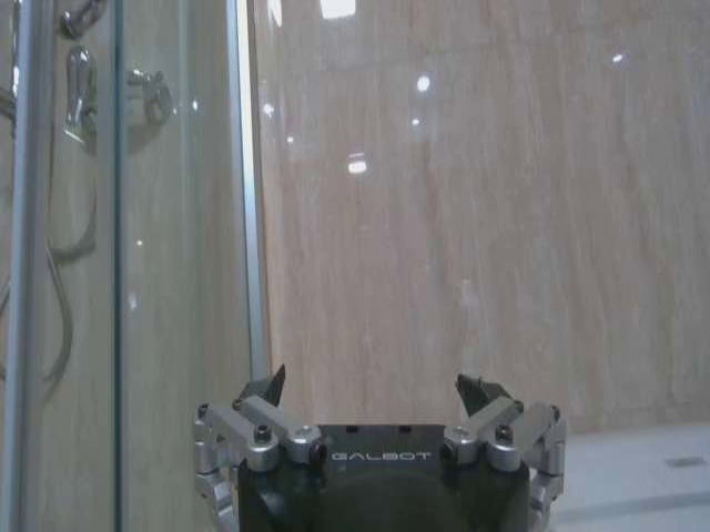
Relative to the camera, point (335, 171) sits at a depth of 71.9 centimetres.
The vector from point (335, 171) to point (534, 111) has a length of 41.3 centimetres.
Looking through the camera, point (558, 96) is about 71.3 centimetres away.
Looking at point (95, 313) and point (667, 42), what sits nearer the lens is point (95, 313).
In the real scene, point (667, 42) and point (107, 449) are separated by 103.5 centimetres, point to point.
